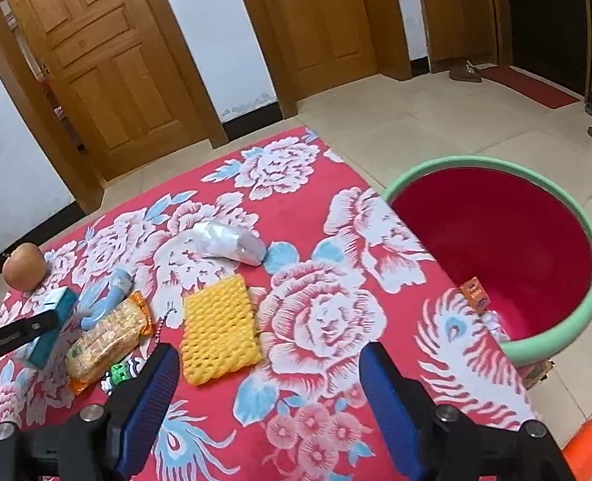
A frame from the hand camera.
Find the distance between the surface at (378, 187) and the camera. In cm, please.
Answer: 122.2 cm.
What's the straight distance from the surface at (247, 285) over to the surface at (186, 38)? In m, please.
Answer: 1.655 m.
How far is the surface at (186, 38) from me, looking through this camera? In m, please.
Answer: 1.411 m.
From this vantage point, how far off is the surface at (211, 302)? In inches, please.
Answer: 9.7 in.
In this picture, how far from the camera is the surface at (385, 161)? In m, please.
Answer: 1.337 m.
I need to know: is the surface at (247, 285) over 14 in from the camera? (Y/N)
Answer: N.
